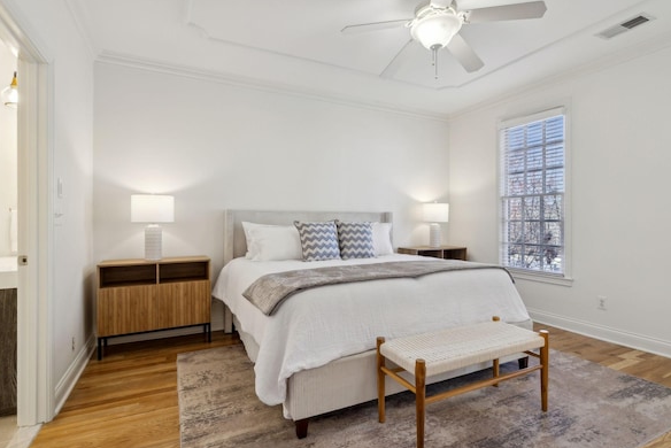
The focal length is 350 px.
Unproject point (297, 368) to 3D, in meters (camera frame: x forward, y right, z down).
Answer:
(1.79, -0.19, 0.73)

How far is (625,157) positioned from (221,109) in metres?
3.95

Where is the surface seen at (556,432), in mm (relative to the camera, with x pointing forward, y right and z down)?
(1875, 1183, 1114)

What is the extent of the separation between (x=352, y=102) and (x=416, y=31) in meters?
2.11

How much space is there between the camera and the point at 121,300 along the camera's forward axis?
2960 millimetres

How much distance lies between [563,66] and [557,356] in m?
2.77

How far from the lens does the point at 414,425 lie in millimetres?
1940

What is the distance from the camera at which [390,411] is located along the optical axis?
208 cm

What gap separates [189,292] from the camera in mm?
3195

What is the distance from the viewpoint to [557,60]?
3.32m

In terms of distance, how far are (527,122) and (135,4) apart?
156 inches

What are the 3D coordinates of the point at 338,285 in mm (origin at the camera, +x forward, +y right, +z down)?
(2080, 18, 361)

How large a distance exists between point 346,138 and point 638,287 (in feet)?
10.8

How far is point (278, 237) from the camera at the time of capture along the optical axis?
343 centimetres

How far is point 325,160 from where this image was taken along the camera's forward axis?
14.0ft

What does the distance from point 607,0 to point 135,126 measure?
3.99 metres

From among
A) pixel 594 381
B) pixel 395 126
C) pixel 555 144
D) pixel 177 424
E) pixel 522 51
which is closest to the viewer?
pixel 177 424

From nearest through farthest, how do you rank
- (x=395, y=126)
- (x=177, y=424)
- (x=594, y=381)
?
1. (x=177, y=424)
2. (x=594, y=381)
3. (x=395, y=126)

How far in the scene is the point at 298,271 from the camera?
249 centimetres

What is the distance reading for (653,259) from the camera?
2.97 metres

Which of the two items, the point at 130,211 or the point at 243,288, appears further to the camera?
the point at 130,211

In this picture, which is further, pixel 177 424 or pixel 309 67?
pixel 309 67

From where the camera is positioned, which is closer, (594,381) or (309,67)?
(594,381)
